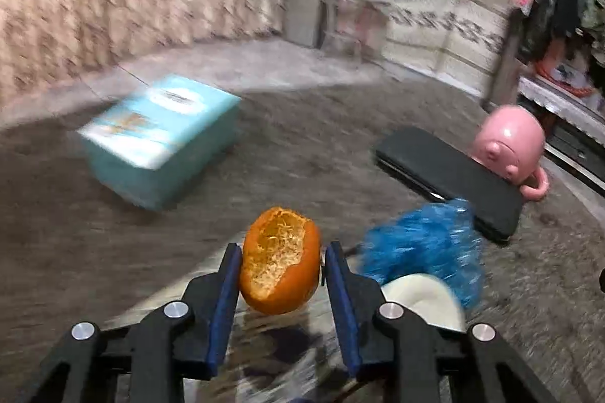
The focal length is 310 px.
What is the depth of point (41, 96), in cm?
153.4
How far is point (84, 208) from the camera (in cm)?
20.1
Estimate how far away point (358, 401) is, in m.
0.122
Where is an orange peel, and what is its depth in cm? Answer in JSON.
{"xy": [280, 268], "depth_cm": 10.3}
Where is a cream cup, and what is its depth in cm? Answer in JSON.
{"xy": [422, 298], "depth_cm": 13.2}
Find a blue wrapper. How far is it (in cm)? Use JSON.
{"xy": [425, 253], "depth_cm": 15.0}
